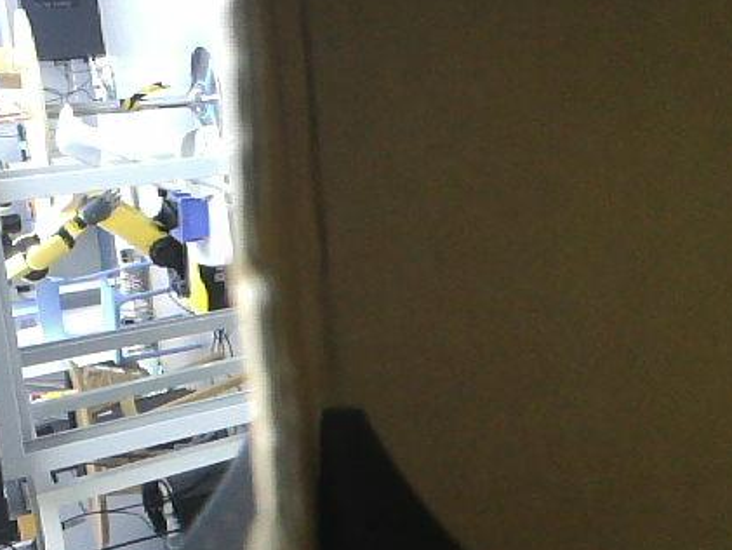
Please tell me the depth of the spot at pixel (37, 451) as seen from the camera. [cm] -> 159 cm, roughly.
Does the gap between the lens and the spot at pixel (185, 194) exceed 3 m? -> No.
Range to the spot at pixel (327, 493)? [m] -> Roughly 0.10 m from the viewpoint.
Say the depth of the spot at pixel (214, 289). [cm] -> 312 cm or so.
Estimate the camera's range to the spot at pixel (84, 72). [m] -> The camera is 4.60 m from the spot at pixel (84, 72).
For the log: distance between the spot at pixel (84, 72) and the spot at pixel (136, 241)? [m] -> ~1.75 m
